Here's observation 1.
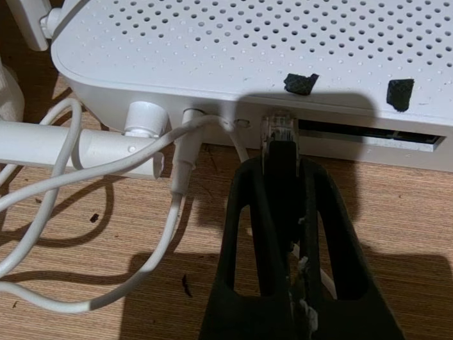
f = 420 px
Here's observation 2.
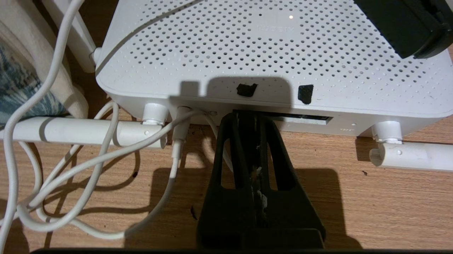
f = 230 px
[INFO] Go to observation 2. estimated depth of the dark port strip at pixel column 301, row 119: 13.7 cm
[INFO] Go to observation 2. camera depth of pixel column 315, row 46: 13.4 cm
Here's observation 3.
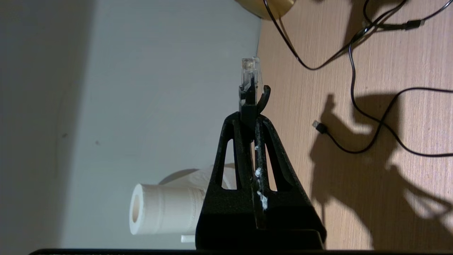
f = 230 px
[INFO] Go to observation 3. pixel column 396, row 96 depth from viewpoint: 34.1 cm
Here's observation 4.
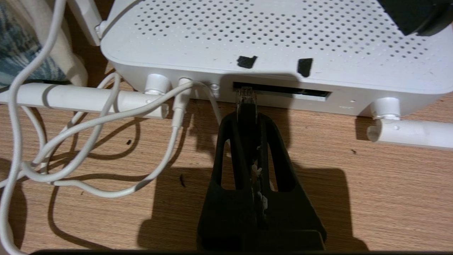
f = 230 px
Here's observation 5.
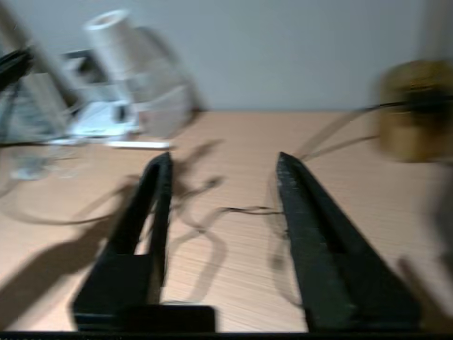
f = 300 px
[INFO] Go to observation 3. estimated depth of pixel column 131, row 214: 35.1 cm
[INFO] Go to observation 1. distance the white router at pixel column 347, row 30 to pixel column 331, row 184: 5.8 cm
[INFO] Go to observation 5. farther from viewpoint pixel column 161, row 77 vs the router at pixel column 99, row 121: The router at pixel column 99, row 121
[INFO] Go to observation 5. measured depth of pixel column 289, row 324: 40.0 cm
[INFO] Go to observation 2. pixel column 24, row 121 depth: 13.3 cm
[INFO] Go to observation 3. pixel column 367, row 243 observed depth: 34.5 cm
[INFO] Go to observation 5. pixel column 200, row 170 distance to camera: 60.4 cm
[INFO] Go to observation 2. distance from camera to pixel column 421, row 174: 14.0 cm
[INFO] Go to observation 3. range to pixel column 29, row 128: 32.4 cm
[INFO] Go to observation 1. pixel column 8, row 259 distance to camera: 10.2 cm
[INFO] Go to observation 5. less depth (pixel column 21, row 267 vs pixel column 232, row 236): Pixel column 232, row 236
